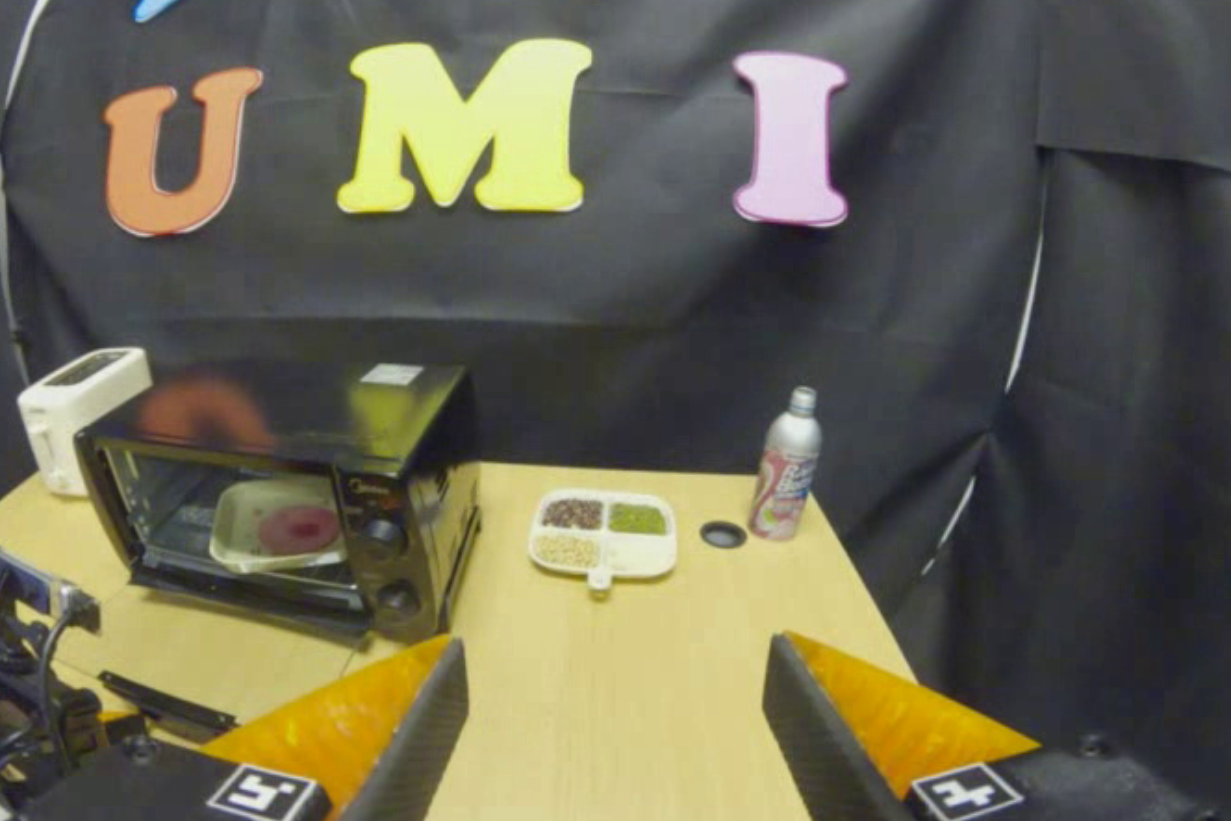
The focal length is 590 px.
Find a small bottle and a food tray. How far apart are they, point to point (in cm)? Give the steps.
Small bottle: pixel (794, 440), depth ≈ 60.2 cm
Food tray: pixel (621, 551), depth ≈ 59.6 cm
Difference across the image ≈ 22.4 cm
Depth difference = 60.2 - 59.6 = 0.6 cm
Total distance = √(difference across the image² + depth difference²) = √(22.4² + 0.6²) = 22.4 cm
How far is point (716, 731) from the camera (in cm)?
38.7
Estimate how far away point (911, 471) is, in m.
0.875
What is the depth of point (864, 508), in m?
0.902
